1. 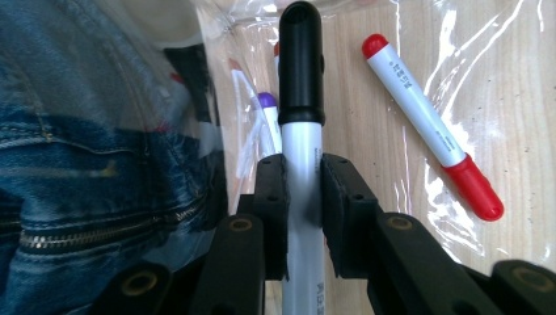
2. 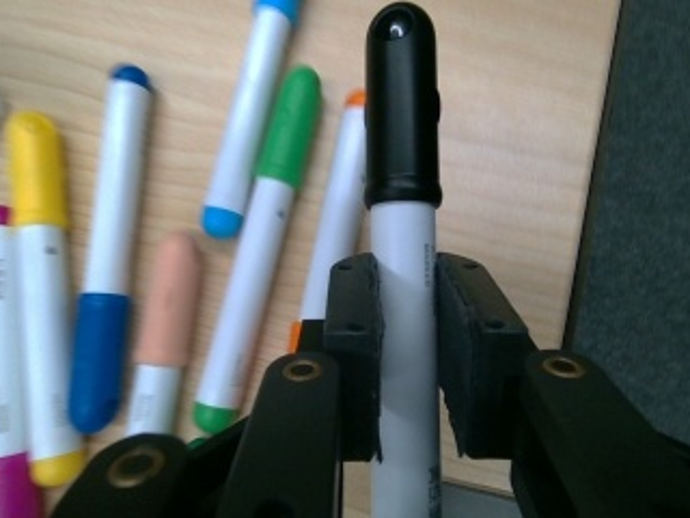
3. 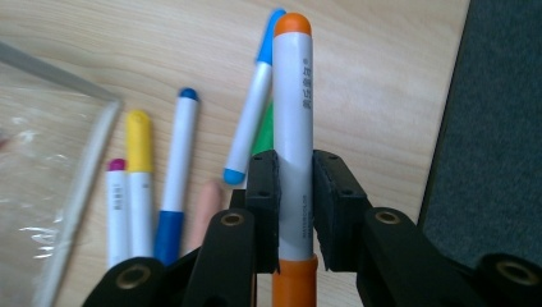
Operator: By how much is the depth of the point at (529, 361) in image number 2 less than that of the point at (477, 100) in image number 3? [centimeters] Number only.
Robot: 77.1
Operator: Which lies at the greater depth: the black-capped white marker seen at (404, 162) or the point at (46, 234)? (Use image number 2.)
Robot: point at (46, 234)
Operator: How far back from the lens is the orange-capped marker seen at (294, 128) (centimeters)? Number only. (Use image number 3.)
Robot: 10.3
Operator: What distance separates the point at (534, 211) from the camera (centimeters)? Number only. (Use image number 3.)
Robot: 77.3
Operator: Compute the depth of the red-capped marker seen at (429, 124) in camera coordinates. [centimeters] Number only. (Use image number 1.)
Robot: 16.5
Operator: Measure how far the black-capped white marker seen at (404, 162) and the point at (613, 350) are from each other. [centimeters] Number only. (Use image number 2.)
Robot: 81.1
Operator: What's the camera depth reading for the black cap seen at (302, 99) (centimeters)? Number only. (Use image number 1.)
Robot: 10.7
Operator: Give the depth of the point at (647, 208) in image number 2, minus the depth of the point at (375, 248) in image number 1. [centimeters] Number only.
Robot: 72.9
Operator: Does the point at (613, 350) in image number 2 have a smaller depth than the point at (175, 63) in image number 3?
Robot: no
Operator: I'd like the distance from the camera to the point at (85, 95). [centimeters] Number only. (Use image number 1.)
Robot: 18.2
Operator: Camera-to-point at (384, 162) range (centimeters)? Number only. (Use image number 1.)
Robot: 18.4
